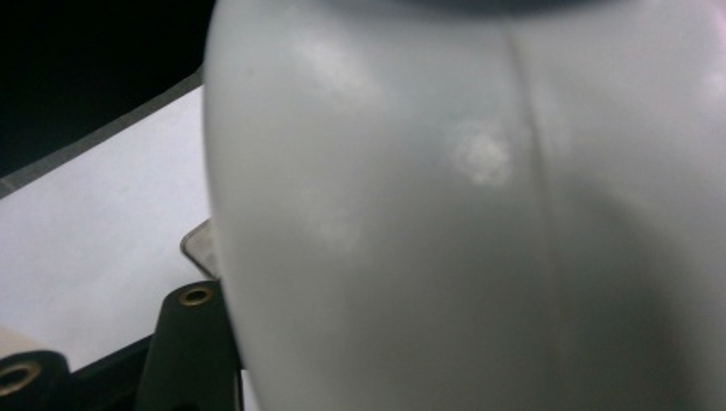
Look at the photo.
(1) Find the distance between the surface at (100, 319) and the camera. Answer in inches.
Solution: 12.2
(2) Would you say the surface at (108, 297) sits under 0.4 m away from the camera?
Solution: yes
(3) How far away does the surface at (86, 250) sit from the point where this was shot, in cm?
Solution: 34.9
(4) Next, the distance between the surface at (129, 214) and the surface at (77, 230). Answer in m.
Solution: 0.047
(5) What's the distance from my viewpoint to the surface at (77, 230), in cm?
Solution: 36.3
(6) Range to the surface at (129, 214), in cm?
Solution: 37.6
